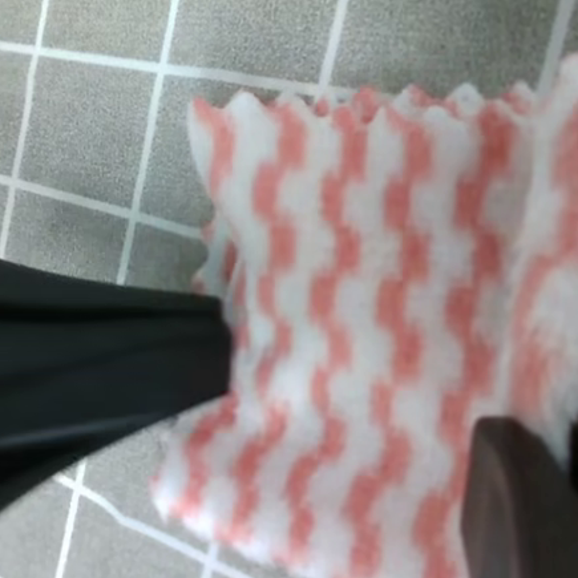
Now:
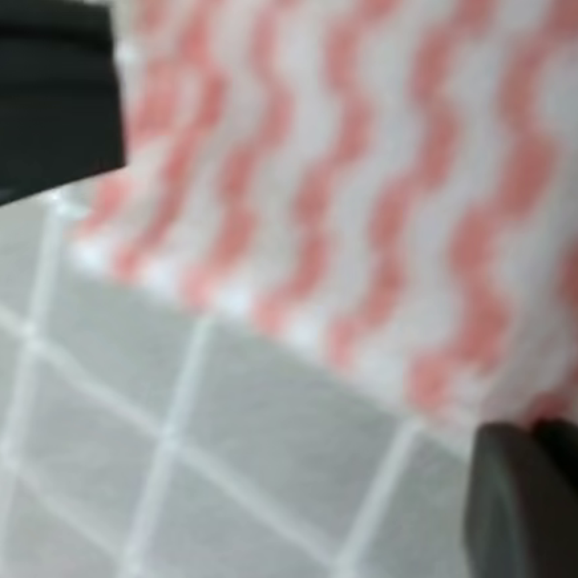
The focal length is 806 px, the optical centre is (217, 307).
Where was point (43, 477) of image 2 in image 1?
out of view
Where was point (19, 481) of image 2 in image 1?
out of view
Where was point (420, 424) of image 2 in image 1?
out of view
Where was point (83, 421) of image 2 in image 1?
out of view
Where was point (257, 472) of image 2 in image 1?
out of view
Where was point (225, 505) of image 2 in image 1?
out of view
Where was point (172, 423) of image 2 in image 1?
out of view
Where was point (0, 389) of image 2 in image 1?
out of view
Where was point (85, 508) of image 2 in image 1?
out of view
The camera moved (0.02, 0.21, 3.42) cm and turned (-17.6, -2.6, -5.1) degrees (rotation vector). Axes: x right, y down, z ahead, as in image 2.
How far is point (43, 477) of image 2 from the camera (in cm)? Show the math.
In image 1: out of view, so can't triangulate
Estimated depth ≈ 23.0 cm
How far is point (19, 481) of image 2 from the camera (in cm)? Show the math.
In image 1: out of view, so can't triangulate
Estimated depth ≈ 23.7 cm
